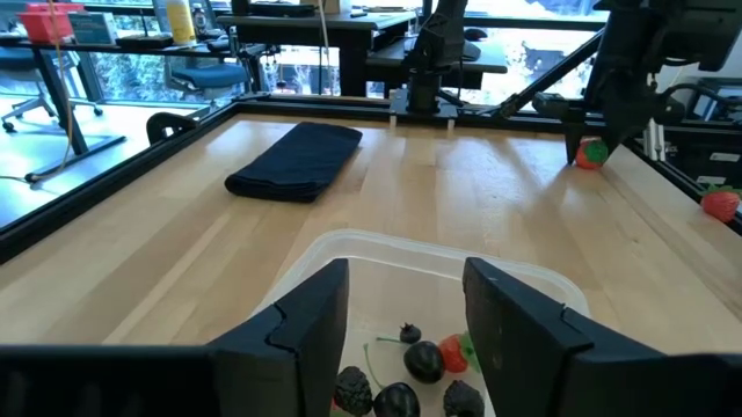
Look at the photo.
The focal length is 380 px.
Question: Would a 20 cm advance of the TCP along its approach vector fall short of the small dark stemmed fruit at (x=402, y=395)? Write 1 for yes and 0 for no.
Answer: 0

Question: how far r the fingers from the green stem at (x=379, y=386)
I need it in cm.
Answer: 16.1 cm

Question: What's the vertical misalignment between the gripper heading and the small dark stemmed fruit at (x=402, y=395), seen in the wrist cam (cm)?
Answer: down 11.8 cm

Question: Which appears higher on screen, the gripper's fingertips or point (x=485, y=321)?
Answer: the gripper's fingertips

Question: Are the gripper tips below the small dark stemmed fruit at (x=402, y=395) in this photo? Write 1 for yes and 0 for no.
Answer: 0

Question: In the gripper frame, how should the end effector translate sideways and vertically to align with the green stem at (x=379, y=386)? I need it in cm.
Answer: left 0.7 cm, down 13.3 cm

